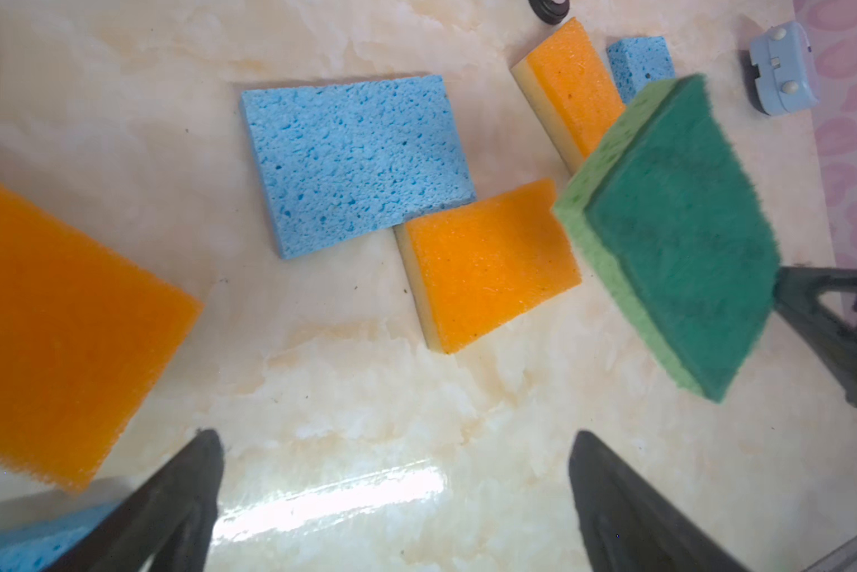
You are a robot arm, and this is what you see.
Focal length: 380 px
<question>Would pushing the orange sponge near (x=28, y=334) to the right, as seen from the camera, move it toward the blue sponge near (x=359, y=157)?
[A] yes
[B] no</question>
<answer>A</answer>
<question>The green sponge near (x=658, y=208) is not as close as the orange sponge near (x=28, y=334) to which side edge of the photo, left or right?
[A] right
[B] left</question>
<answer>B</answer>
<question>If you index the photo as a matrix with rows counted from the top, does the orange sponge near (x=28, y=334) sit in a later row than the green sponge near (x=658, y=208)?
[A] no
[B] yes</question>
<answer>B</answer>
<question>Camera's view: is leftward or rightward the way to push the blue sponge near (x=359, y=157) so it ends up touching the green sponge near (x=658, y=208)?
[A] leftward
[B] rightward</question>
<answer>B</answer>
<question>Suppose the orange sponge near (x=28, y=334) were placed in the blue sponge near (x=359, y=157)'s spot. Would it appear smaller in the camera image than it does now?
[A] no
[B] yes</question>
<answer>B</answer>
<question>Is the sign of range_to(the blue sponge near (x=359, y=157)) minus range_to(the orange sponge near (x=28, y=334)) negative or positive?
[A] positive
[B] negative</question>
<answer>A</answer>
